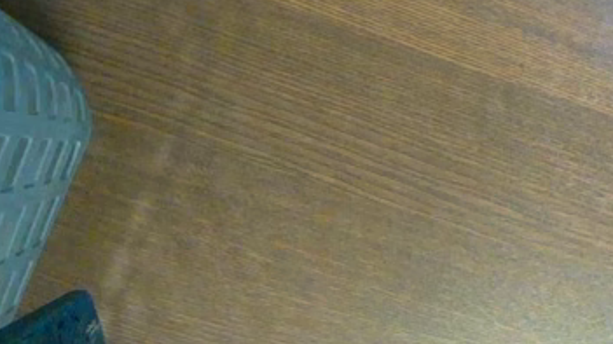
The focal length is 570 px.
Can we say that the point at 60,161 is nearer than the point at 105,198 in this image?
Yes

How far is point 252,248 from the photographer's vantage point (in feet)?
1.232

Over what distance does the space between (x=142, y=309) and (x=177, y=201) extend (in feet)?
0.228

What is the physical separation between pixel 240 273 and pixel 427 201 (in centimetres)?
12.8

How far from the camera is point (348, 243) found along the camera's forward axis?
1.227 feet

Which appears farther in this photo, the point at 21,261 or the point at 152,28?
the point at 152,28

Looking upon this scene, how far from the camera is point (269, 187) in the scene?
37.4 centimetres

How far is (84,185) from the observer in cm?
37.7

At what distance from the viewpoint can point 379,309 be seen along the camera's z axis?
37.4 centimetres

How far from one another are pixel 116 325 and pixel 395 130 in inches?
8.38

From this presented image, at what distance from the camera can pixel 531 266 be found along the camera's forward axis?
37.1 cm

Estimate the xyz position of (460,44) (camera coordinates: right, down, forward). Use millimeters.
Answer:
(104, -86, 370)

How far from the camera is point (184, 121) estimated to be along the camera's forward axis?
0.375 metres

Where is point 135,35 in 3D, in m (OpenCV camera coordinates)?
(-0.109, -0.088, 0.375)

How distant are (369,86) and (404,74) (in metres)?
0.025

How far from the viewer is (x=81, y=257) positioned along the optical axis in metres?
0.378

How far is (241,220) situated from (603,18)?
0.283 meters

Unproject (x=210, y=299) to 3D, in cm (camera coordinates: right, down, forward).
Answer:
(-5.9, 7.9, 37.7)

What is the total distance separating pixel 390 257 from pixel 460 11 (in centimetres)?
17.2

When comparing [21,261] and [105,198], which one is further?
[105,198]

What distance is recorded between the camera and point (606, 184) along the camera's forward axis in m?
0.368
